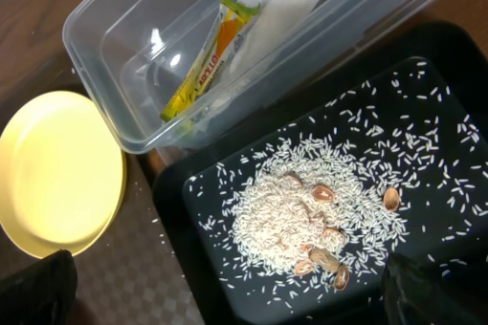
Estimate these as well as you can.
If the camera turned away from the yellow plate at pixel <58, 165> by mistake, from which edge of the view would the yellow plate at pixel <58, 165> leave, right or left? left
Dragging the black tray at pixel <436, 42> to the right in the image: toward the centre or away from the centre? away from the centre
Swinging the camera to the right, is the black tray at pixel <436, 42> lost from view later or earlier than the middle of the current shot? later
